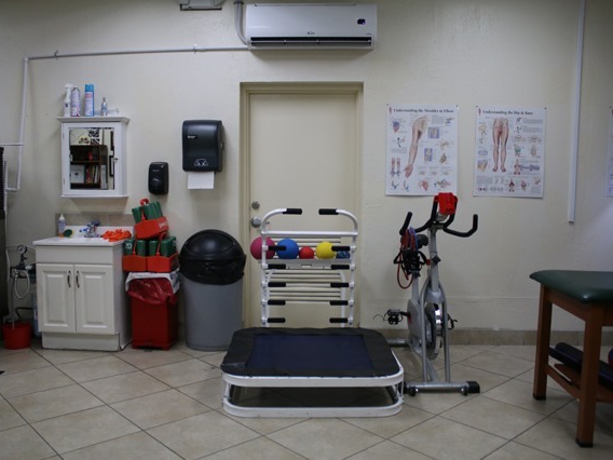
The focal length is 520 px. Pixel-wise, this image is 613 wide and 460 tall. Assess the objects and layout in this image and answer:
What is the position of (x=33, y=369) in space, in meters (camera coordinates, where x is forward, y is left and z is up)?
(3.70, 1.96, -1.01)

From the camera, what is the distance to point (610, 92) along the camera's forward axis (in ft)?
14.3

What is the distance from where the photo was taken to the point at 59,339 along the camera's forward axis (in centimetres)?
416

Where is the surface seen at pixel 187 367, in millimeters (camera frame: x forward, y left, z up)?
(3797, 880, -1015)

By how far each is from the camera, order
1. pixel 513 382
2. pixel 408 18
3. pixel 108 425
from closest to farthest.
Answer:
1. pixel 108 425
2. pixel 513 382
3. pixel 408 18

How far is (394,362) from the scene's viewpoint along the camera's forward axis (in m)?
3.17

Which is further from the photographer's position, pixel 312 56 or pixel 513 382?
pixel 312 56

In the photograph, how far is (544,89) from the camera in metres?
4.34

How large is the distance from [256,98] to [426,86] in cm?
147

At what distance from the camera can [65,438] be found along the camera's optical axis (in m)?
2.68

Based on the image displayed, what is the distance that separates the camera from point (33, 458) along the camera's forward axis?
249cm

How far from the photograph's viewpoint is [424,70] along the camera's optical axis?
433 cm

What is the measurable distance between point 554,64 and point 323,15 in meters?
1.98

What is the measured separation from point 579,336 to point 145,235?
377cm

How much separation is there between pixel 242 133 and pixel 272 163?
0.37 m

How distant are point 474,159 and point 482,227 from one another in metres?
0.58

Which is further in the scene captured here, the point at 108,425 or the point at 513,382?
the point at 513,382

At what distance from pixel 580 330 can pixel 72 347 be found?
427cm

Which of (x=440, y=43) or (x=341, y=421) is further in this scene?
(x=440, y=43)

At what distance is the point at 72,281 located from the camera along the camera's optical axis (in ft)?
13.4

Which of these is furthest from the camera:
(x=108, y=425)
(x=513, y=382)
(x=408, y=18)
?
(x=408, y=18)

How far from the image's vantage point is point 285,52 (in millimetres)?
4324

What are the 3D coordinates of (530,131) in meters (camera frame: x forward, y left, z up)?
(4.36, -1.89, 0.83)
